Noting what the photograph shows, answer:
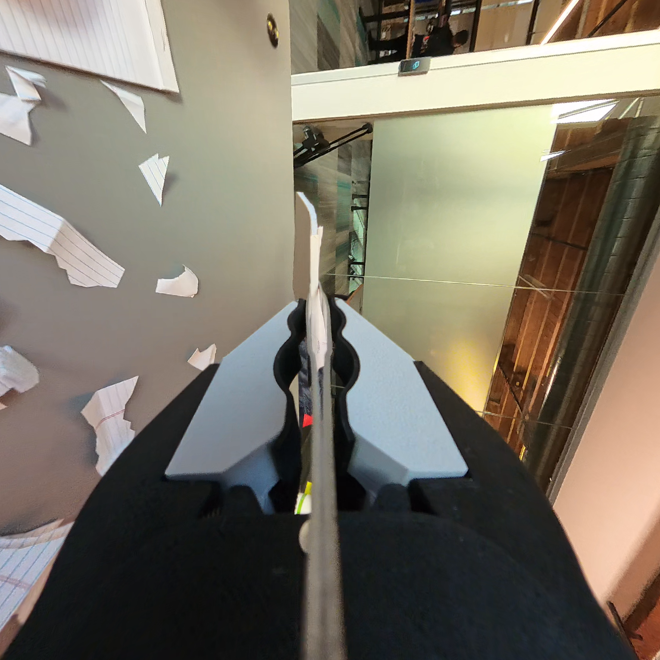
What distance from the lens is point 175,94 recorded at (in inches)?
10.69

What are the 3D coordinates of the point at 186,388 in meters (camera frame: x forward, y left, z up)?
(0.085, 0.041, -0.017)

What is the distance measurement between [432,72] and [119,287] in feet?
6.409

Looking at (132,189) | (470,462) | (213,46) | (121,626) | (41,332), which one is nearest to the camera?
(121,626)

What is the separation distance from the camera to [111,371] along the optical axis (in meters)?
0.242

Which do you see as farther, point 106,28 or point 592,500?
point 592,500

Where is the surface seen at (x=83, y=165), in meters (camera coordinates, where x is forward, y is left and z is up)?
(0.203, 0.172, 0.115)

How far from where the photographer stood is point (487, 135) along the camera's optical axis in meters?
1.626

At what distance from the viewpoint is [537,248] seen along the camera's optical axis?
4.786 meters

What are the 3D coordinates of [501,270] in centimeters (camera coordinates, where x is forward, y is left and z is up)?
(184.7, -103.3, 36.4)

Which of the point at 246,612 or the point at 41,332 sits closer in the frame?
the point at 246,612

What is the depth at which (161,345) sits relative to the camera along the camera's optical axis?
291 millimetres

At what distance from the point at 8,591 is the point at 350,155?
566.0 cm

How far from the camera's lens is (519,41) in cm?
456.0

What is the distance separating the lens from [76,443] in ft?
0.729

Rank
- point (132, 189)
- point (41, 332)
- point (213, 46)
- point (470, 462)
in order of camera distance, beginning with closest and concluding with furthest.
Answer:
1. point (470, 462)
2. point (41, 332)
3. point (132, 189)
4. point (213, 46)

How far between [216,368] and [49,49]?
242 millimetres

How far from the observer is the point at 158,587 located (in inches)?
1.74

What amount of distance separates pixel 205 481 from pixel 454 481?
0.052 metres

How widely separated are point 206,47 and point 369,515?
0.426 meters

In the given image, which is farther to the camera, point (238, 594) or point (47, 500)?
point (47, 500)

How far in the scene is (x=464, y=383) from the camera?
217.6 centimetres

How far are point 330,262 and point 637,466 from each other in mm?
3753
